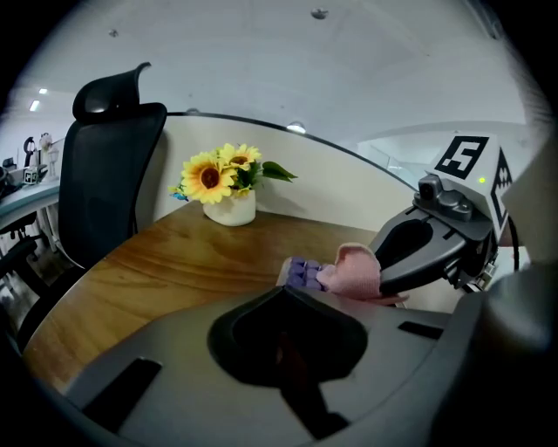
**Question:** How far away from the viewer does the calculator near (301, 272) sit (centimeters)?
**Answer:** 14.6

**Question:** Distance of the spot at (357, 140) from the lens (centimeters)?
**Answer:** 281.3

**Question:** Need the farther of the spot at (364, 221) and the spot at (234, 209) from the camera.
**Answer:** spot at (364, 221)

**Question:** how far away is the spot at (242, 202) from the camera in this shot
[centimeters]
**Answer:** 26.9

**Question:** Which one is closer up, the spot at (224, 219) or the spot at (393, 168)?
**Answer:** spot at (224, 219)

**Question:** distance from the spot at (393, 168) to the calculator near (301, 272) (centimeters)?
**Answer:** 484.3

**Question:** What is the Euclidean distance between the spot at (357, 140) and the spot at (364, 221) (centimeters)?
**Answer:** 349.5

